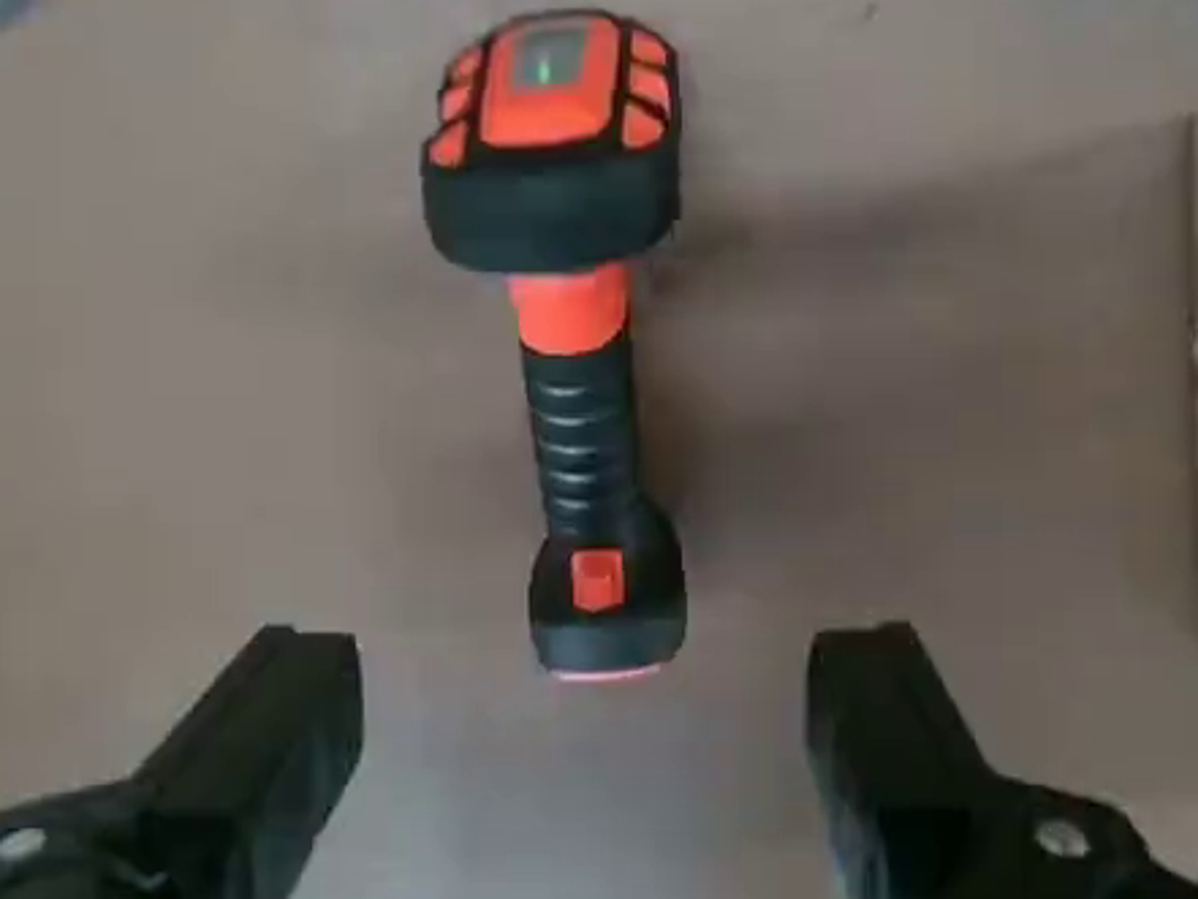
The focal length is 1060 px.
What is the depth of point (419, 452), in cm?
37.3
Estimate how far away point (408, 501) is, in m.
0.376
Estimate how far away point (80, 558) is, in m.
0.384
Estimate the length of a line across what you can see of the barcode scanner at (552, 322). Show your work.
Actual span ≈ 20.0 cm
Edge pixels: (549, 12), (557, 675)
Span in the image = √((557 - 549)² + (675 - 12)²) = 663 px
